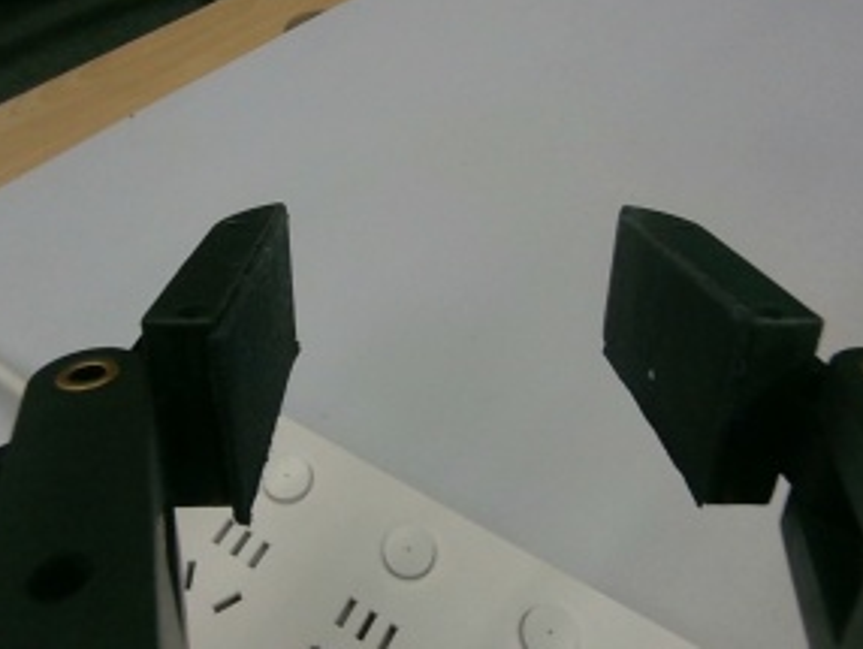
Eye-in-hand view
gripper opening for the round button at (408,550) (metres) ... 0.014
